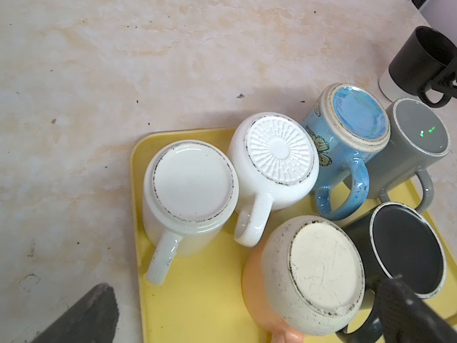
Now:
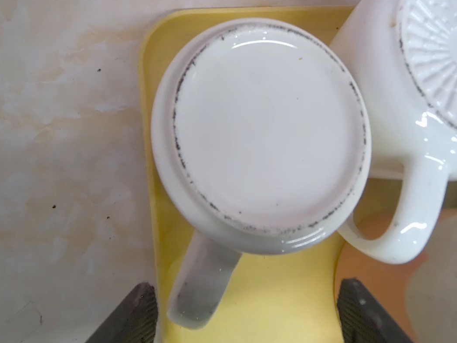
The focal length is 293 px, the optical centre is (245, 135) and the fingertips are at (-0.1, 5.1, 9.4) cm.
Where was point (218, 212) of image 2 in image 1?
[171, 214]
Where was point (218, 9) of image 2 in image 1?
[173, 132]
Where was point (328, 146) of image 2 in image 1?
[217, 189]
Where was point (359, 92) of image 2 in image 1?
[232, 167]
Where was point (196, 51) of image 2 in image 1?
[162, 154]
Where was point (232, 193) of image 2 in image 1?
[177, 208]
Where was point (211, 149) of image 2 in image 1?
[168, 191]
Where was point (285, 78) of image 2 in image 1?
[199, 163]
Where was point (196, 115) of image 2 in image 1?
[162, 178]
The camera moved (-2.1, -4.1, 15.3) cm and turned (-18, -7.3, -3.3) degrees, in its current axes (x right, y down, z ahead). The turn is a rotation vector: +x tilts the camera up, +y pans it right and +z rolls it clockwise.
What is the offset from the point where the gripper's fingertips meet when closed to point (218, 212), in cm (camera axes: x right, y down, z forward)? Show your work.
Match in image 1: (171, 214)
Lens distortion: small
With the camera's turn undone = (171, 214) rotated by (18, 7.3, 3.3) degrees = (210, 116)
Parallax in y = 116 - 212 = -96 px
Pixels from centre = 116 - 135 = -19 px
Depth = (focal length * move down - pixels from centre * move ahead) / parallax = (293 * (-4.1) - (-19) * 15.3) / (-96) = (-1201.3 - (-290.7)) / (-96) = -910.6 / (-96) = 9.5 cm
Right of the camera ~ -0.9 cm
Down from the camera ~ 2.3 cm
Offset = (right, down, depth) - fingertips = (-0.9, 2.3, 9.5) - (-0.1, 5.1, 9.4) = (-0.8, -2.8, 0.1) cm
Between the fingers? no
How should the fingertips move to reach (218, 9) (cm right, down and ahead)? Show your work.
Match in image 1: (173, 132)
Lens distortion: small, but non-square pixels can throw off triangulation
Depth by eye ~ 18.7 cm
Right of the camera ~ -1.7 cm
Down from the camera ~ -7.5 cm
Offset = (right, down, depth) - fingertips = (-1.7, -7.5, 18.7) - (-0.1, 5.1, 9.4) = (-1.6, -12.6, 9.3) cm
Between the fingers? no
